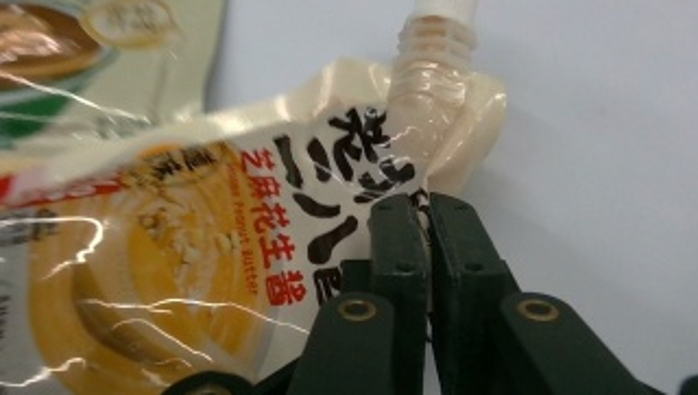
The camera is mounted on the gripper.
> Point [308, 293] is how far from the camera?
From where the picture was taken, point [308, 293] is about 9.5 centimeters away.
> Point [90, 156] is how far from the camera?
From where the picture was taken, point [90, 156] is about 12.8 centimeters away.
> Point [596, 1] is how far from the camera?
From where the picture was taken, point [596, 1] is about 17.7 centimeters away.
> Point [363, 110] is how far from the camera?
From where the picture was taken, point [363, 110] is about 12.3 centimeters away.
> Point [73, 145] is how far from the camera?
From where the picture was taken, point [73, 145] is about 14.1 centimeters away.
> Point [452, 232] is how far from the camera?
From where the picture was taken, point [452, 232] is about 8.7 centimeters away.
